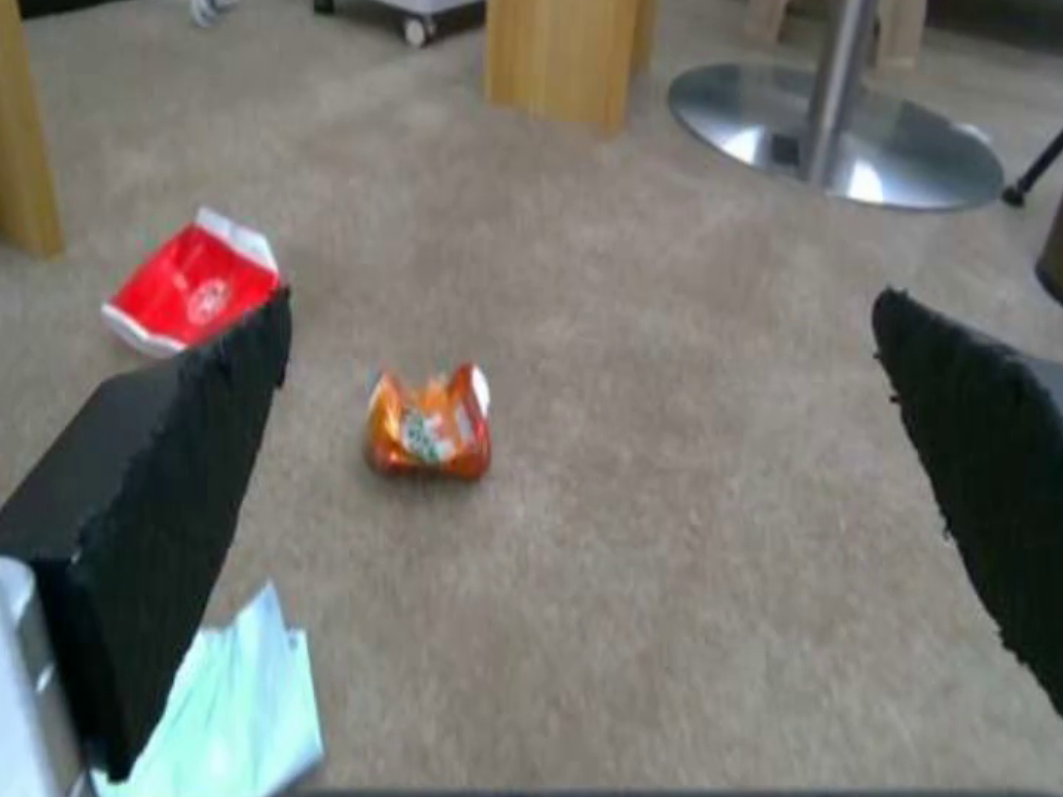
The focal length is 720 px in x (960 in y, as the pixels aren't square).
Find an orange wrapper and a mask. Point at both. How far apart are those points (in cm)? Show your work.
Orange wrapper: pixel (430, 422), depth ≈ 56.1 cm
Mask: pixel (215, 708), depth ≈ 38.9 cm
Difference in the image plane ≈ 13.6 cm
Depth difference = 56.1 - 38.9 = 17.2 cm
Total distance = √(difference in the image plane² + depth difference²) = √(13.6² + 17.2²) = 21.9 cm
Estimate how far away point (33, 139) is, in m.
0.676
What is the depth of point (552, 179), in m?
0.972
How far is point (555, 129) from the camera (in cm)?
110.2
